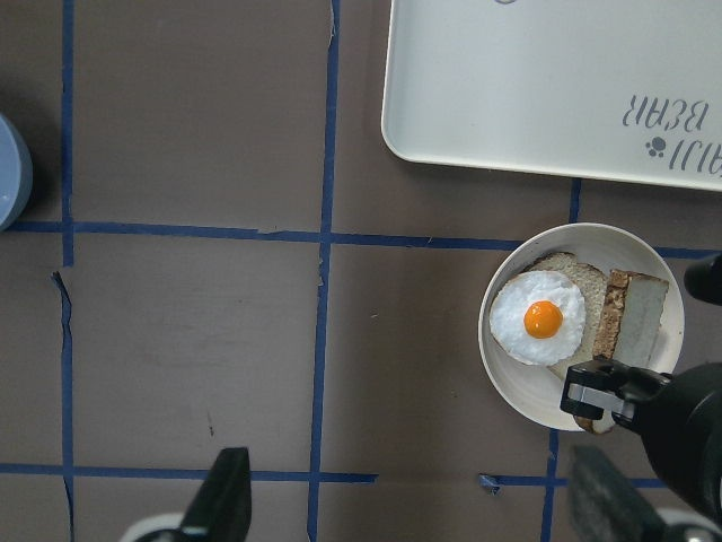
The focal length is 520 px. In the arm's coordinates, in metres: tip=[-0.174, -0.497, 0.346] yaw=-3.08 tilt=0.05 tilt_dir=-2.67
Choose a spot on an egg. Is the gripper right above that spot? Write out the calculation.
Egg: at (537, 316)
Spot straight below the gripper: (361, 300)
Gap right in the image ≈ 0.162 m
Gap up in the image ≈ -0.013 m
Image right, in the arm's axes = (cos(yaw), sin(yaw)) = (cos(-3.08), sin(-3.08)) = (-0.998, -0.062)
Image up, in the arm's axes = (-sin(yaw), cos(yaw)) = (0.062, -0.998)
Move = gap right · image right + gap up · image up = 0.162 · (-0.998, -0.062) + (-0.013) · (0.062, -0.998) = (-0.162, 0.003) m
New position = tip + move = (-0.174, -0.497) + (-0.162, 0.003) = (-0.336, -0.494) m
Distance to move = √((-0.162)² + 0.003²) = 0.162 m
Lined up (within 0.02 m)? 0.162 ≥ 0.02, so no
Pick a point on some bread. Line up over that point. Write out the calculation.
Bread: at (584, 276)
Spot straight below the gripper: (361, 300)
Gap right in the image ≈ 0.213 m
Gap up in the image ≈ 0.023 m
Image right, in the arm's axes = (cos(yaw), sin(yaw)) = (cos(-3.08), sin(-3.08)) = (-0.998, -0.062)
Image up, in the arm's axes = (-sin(yaw), cos(yaw)) = (0.062, -0.998)
Move = gap right · image right + gap up · image up = 0.213 · (-0.998, -0.062) + 0.023 · (0.062, -0.998) = (-0.211, -0.036) m
New position = tip + move = (-0.174, -0.497) + (-0.211, -0.036) = (-0.385, -0.533) m
Distance to move = √((-0.211)² + (-0.036)²) = 0.214 m
Lined up to begin with (within 0.02 m)? 0.214 ≥ 0.02, so no
